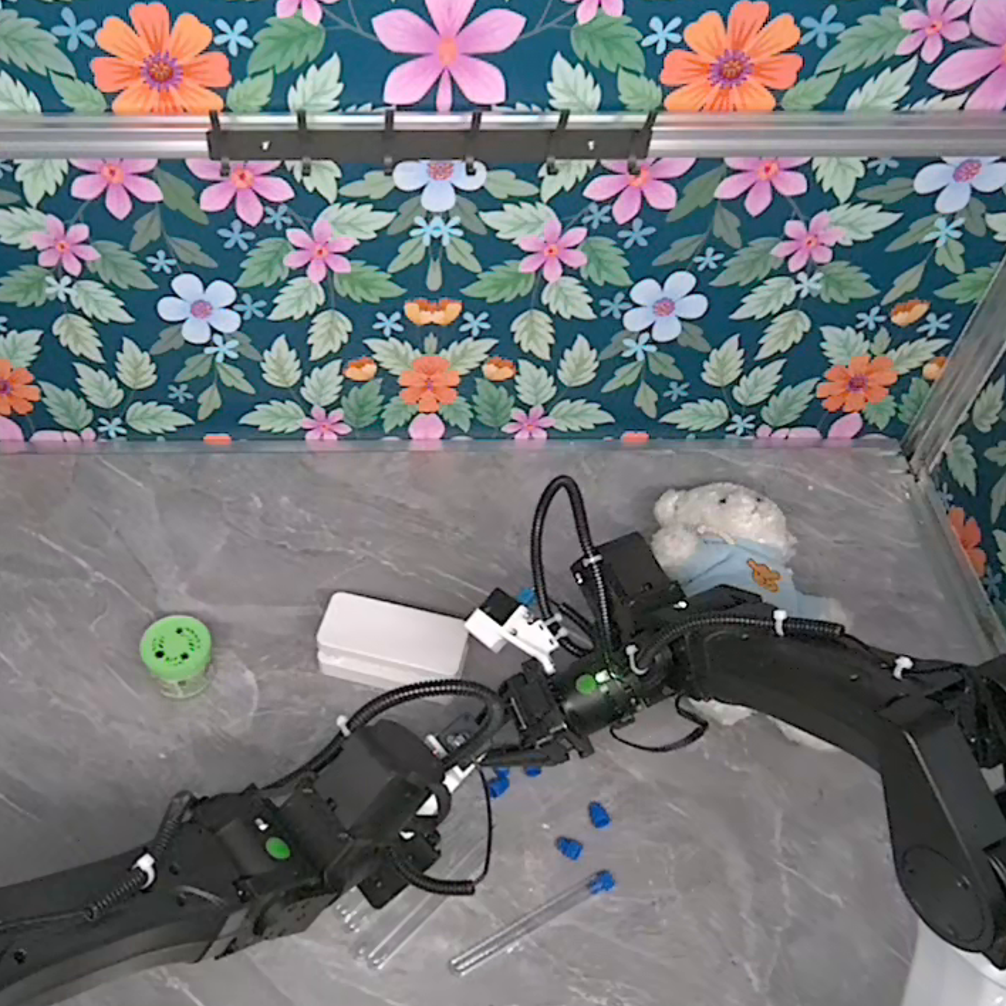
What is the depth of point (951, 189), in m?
1.01
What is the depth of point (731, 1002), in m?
0.84
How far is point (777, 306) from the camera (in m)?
1.12
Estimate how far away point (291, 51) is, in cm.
90.5
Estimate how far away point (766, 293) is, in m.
1.11
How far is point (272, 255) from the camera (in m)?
1.07
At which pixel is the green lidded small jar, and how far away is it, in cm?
(175, 650), 99.3 cm
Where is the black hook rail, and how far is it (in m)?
(388, 139), 0.938 m
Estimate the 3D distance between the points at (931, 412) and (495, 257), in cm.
56.0
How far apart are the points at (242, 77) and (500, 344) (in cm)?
39.9
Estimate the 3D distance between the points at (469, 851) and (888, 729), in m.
0.46
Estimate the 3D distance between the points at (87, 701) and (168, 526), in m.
0.23
